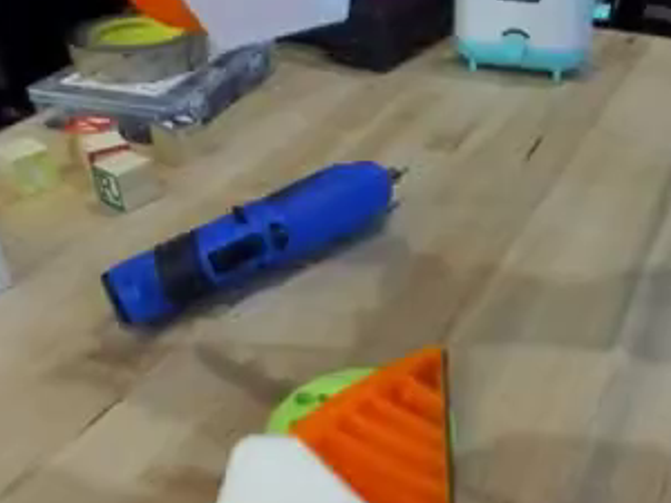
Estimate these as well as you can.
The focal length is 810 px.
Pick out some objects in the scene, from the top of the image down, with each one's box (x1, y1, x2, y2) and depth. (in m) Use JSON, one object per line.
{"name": "tape roll", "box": [69, 16, 208, 85], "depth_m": 0.661}
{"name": "clear plastic case", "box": [29, 45, 273, 143], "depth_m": 0.674}
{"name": "wooden letter block", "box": [152, 118, 206, 165], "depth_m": 0.621}
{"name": "wooden letter block", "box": [78, 130, 130, 165], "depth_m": 0.588}
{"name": "wooden letter block", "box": [92, 150, 161, 212], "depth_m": 0.563}
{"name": "blue electric screwdriver", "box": [103, 161, 403, 324], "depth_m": 0.491}

